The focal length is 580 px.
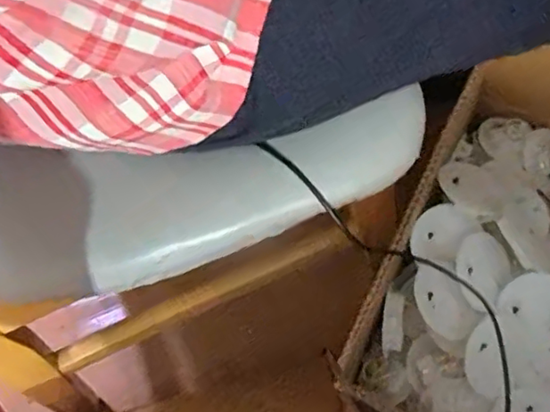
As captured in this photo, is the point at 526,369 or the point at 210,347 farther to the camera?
the point at 210,347

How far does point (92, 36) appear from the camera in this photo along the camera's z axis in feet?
0.937

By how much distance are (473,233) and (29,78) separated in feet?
1.207

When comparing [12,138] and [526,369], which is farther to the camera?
[526,369]

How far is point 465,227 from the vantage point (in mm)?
501

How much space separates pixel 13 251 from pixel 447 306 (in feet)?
1.082

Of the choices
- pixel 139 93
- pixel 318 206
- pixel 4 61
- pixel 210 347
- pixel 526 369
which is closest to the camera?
pixel 4 61

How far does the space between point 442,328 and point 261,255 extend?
237 mm

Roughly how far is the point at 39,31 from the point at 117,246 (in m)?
0.164

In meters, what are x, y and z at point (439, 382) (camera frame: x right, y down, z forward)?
(0.139, 0.149, 0.481)

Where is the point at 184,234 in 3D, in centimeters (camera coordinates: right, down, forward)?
(-6.1, 1.9, 40.8)

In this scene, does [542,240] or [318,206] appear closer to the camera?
[318,206]

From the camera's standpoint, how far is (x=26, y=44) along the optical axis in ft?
0.932

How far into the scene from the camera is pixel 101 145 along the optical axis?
1.199 feet

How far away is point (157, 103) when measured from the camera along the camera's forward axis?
33.9cm

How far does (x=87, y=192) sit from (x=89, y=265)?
52mm

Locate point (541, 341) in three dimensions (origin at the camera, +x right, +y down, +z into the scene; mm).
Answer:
(226, 114, 473)

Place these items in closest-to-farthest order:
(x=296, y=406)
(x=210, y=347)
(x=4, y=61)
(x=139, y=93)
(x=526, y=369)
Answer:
(x=4, y=61)
(x=139, y=93)
(x=526, y=369)
(x=296, y=406)
(x=210, y=347)

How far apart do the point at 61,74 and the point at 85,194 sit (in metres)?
0.141

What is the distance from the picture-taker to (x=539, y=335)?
0.473 metres

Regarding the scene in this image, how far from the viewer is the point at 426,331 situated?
1.628ft

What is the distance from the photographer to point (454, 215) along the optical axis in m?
0.501

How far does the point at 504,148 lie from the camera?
1.966 ft
